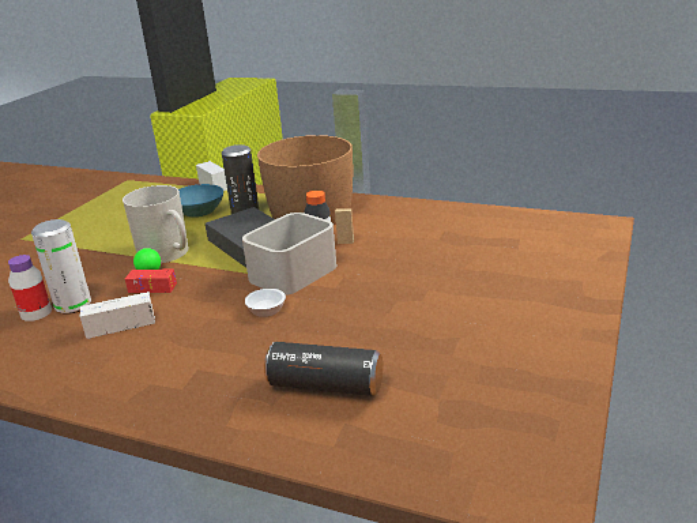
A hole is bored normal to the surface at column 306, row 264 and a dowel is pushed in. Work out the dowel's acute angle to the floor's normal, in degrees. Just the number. 90
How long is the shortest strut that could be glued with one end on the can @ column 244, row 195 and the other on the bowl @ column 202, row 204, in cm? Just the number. 2.8
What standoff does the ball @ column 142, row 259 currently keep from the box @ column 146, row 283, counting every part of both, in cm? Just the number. 1.5
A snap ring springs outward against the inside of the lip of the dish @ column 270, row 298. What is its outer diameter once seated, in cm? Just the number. 5.0
